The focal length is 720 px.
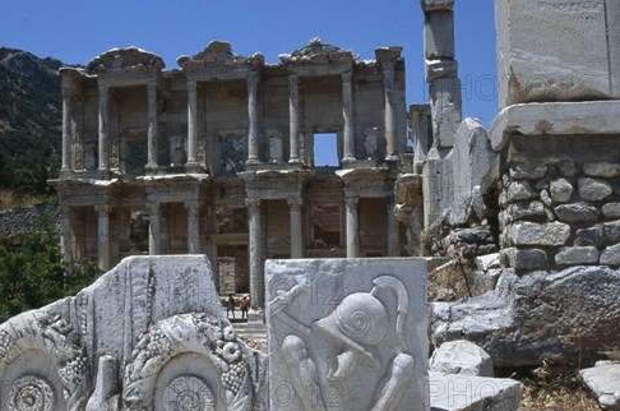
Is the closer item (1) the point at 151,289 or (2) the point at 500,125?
(1) the point at 151,289

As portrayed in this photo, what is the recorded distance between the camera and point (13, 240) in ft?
101

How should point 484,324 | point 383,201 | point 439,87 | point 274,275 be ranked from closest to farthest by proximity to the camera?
point 274,275
point 484,324
point 439,87
point 383,201

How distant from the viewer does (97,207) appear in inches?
1101

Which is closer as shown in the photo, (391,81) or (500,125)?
(500,125)

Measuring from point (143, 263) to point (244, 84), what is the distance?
86.0ft

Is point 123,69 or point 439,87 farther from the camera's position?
point 123,69

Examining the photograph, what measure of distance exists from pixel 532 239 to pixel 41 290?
32.4 ft

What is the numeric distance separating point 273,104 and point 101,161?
7.31 meters

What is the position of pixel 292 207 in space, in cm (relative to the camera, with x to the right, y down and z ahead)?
(-64, 7, 2687)

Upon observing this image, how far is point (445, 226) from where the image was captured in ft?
28.6

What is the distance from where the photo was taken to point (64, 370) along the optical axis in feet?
12.1

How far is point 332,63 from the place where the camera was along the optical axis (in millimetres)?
27733

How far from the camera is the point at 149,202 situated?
28.0m

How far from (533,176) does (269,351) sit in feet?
8.25

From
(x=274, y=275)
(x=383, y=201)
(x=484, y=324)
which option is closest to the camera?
(x=274, y=275)

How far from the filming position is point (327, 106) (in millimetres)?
29336

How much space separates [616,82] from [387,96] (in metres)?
22.9

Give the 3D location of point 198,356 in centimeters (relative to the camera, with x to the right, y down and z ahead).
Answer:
(-57, 77, 364)

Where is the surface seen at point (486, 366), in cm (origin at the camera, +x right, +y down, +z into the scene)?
(114, 104, 466)

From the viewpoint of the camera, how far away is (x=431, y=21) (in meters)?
12.2

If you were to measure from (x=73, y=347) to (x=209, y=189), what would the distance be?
2521 cm

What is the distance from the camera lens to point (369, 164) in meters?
26.9
